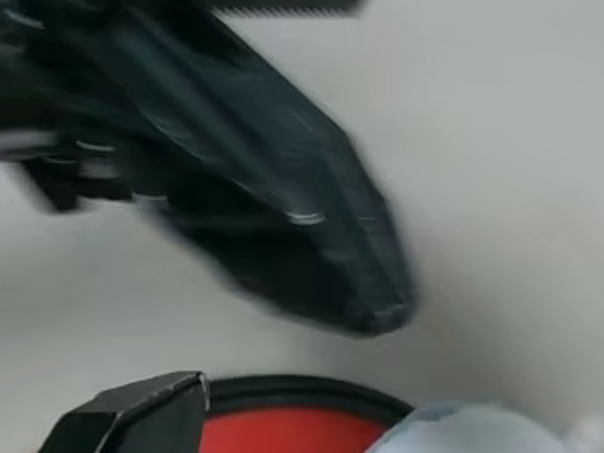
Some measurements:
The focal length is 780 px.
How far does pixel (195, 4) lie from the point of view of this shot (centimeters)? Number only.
13.8

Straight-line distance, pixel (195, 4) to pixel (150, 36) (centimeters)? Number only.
1.3

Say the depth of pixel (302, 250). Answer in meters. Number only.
0.113

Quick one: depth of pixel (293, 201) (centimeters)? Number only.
11.1

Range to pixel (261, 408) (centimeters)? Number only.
25.8

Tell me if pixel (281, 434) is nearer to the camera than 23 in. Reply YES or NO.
YES.

